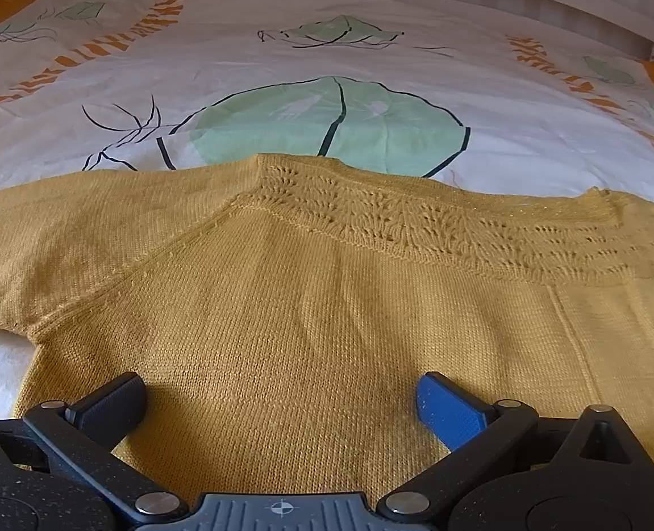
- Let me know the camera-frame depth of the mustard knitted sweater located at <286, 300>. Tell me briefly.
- About 16.0 centimetres.
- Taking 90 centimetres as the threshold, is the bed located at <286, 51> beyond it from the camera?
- No
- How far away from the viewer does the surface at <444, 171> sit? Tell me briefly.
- Around 26.8 centimetres.
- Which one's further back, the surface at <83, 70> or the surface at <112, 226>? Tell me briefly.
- Probably the surface at <83, 70>.
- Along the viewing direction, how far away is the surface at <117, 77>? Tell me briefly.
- 45.0 centimetres.
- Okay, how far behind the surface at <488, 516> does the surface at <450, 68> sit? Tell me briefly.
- My estimate is 47.0 centimetres.
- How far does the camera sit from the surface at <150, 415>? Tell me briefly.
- I'd say 11.5 centimetres.
